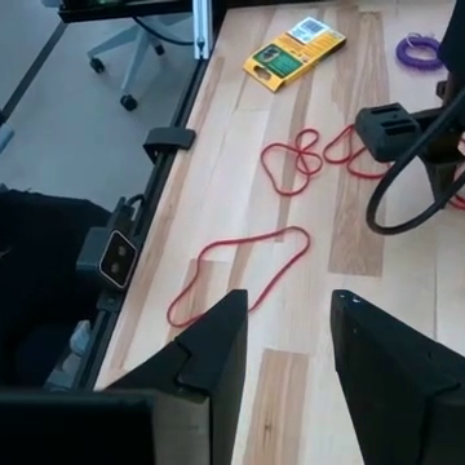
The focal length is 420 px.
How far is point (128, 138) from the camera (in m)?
1.72
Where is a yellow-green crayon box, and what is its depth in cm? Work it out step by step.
Pixel: (296, 51)
Edge pixels: (256, 79), (330, 27)
Size in pixels = sqrt((330 - 256)^2 + (79 - 27)^2) = 90 px
Actual size: about 11.7 cm
Depth = focal length * actual size / size in pixels = 420 * 11.7 / 90 = 54.6 cm
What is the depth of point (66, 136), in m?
1.82
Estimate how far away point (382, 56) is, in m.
0.49
